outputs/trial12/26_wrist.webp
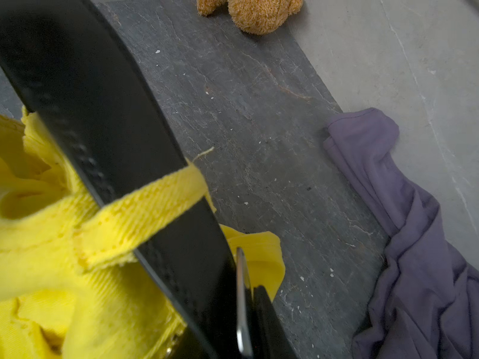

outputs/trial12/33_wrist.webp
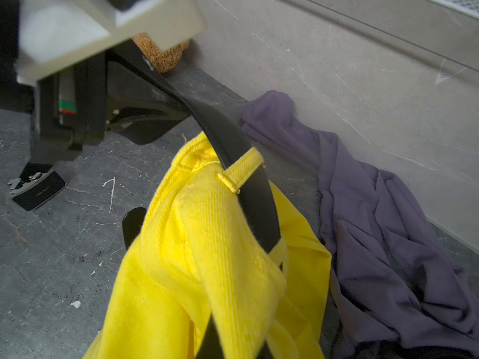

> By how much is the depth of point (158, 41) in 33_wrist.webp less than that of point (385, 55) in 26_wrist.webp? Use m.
0.286 meters
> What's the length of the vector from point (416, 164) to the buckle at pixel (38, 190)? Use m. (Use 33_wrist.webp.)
~0.674 meters
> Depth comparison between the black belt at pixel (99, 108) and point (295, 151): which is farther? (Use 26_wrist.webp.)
Point (295, 151)
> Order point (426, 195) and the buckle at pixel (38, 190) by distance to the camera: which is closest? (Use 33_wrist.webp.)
The buckle at pixel (38, 190)
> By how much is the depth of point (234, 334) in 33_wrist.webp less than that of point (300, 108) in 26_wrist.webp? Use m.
0.358 meters
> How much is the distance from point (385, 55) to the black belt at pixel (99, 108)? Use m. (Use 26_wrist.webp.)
~0.464 meters
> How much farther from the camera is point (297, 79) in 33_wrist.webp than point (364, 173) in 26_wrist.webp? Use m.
0.071 meters
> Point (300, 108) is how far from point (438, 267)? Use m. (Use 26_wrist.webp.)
~0.344 meters
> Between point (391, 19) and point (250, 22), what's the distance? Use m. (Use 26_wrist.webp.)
~0.238 meters
